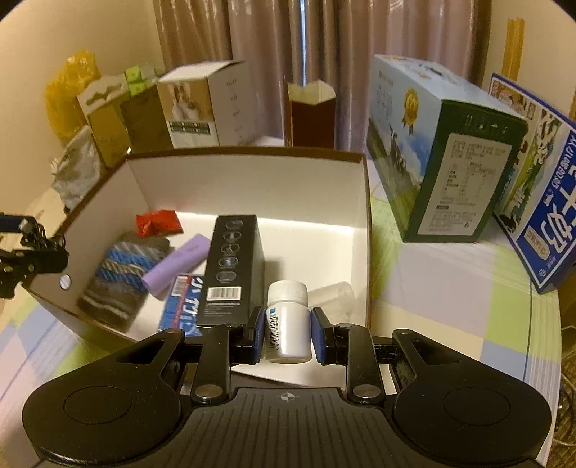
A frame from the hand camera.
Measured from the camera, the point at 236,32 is 105 centimetres away.
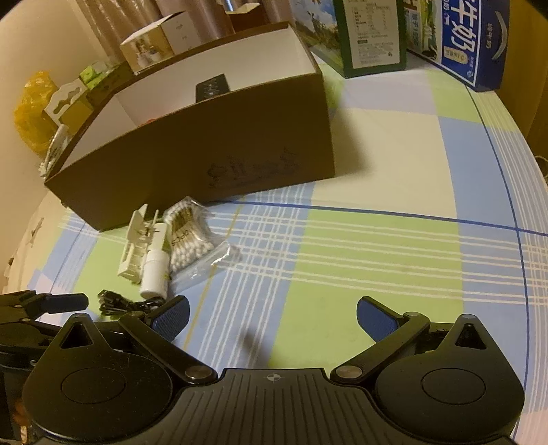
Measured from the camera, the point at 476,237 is 18 centimetres away.
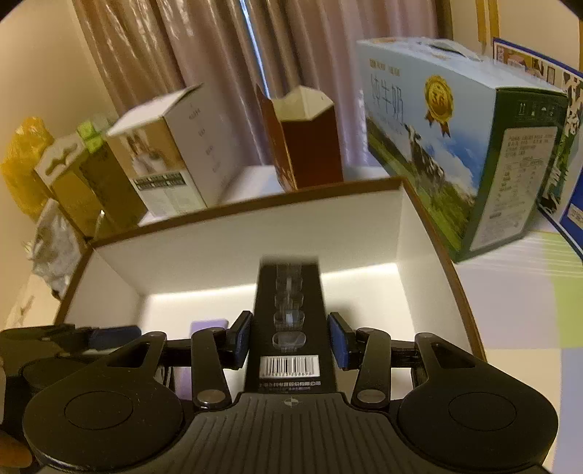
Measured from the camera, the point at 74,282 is 23 centimetres away.
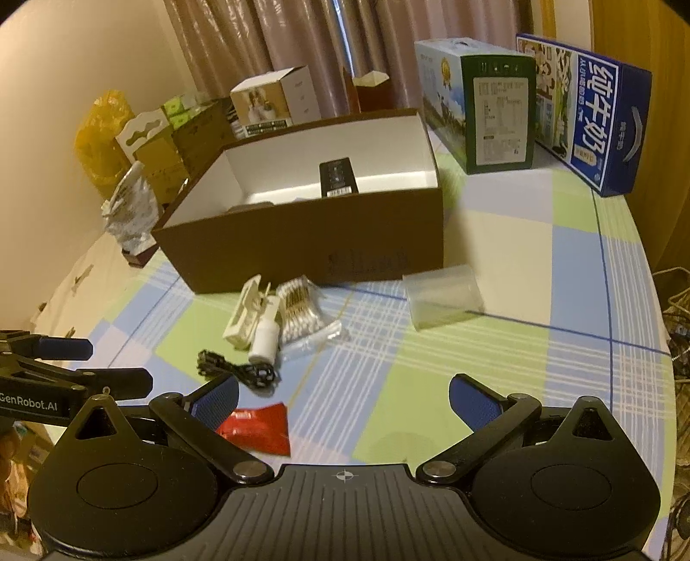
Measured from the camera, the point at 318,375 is 31 centimetres away.
